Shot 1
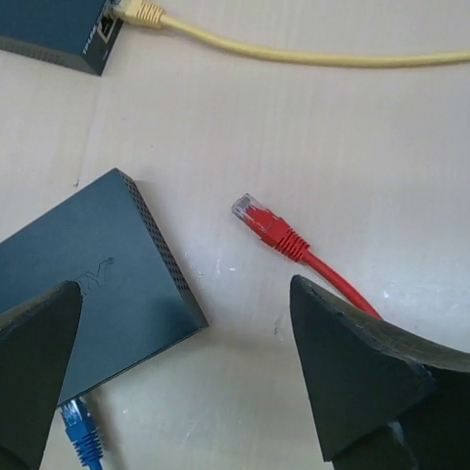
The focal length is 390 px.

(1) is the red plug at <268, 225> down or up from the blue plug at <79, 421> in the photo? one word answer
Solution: up
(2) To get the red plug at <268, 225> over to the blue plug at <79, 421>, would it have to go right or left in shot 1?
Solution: left
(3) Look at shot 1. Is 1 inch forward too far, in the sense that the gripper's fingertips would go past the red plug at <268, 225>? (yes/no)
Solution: No
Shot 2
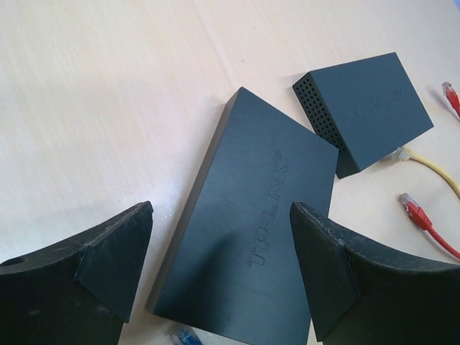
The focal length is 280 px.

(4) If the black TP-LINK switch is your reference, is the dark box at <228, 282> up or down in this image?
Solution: down
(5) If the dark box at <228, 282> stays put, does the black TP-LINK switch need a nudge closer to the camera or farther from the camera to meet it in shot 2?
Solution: closer
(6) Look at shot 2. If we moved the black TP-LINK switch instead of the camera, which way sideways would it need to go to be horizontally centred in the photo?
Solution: left
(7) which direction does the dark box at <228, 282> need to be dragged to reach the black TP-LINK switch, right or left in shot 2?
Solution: right
